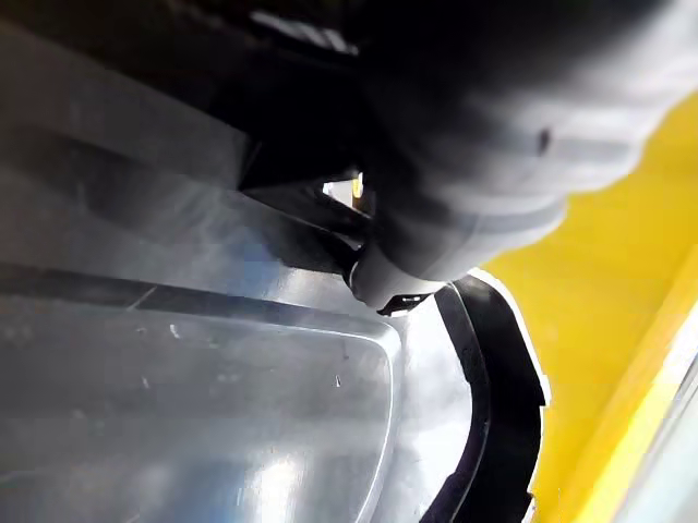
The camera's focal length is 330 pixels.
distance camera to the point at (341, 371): 5 inches
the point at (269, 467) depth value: 5 inches
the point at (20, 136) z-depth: 3 inches
